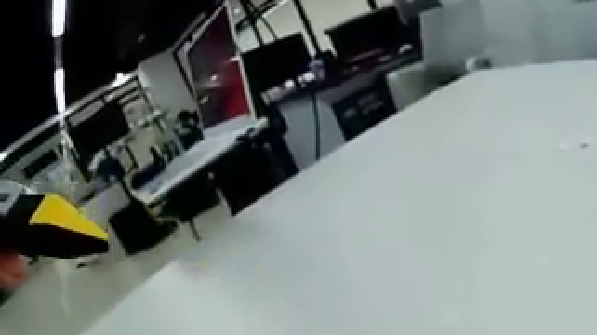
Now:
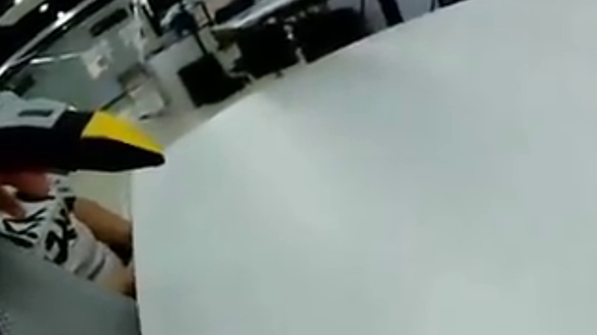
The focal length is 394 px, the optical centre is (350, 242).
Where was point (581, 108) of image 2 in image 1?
[423, 249]
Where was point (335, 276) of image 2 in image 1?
out of view
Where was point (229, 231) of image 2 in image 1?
out of view
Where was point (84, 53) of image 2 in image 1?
hidden
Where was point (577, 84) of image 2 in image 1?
[425, 223]
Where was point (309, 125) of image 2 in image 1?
[212, 295]
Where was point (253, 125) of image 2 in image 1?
[170, 295]
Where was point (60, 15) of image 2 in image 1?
out of view
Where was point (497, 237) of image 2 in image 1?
out of view
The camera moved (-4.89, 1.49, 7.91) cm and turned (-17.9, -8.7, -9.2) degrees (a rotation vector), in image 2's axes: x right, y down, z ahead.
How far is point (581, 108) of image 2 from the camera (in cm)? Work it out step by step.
Match in image 1: (423, 249)
Lens distortion: too large to triangulate
Depth ~ 24.9 cm
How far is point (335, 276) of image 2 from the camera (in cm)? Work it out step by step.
Match in image 1: out of view, so can't triangulate
Depth ~ 20.7 cm
